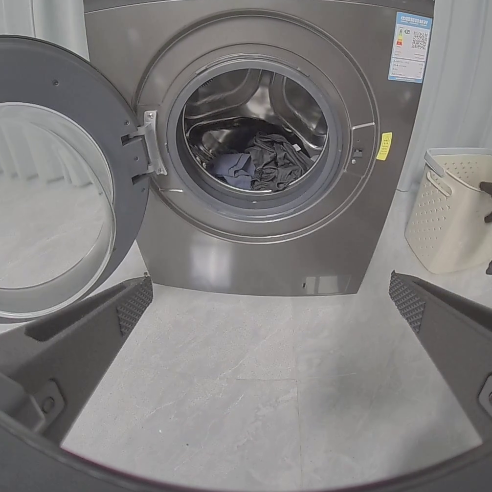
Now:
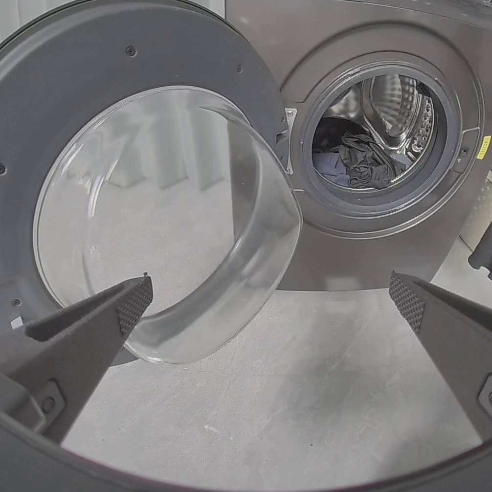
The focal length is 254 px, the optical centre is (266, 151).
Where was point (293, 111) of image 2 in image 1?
[153, 113]
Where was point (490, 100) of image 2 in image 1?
[383, 89]
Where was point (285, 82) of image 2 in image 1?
[140, 86]
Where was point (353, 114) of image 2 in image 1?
[271, 113]
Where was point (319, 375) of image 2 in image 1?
[210, 378]
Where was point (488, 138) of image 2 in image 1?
[388, 135]
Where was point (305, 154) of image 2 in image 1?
[172, 155]
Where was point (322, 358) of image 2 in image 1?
[217, 361]
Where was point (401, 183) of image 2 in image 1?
[299, 186]
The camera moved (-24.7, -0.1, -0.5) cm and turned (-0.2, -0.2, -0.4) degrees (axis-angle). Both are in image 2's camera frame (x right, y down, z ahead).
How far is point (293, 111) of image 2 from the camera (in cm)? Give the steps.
In image 1: (153, 113)
Lens distortion: too large to triangulate
Depth by eye ≈ 43.8 cm
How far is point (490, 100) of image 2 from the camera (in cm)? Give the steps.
In image 1: (383, 89)
Lens distortion: too large to triangulate
Depth by eye ≈ 39.7 cm
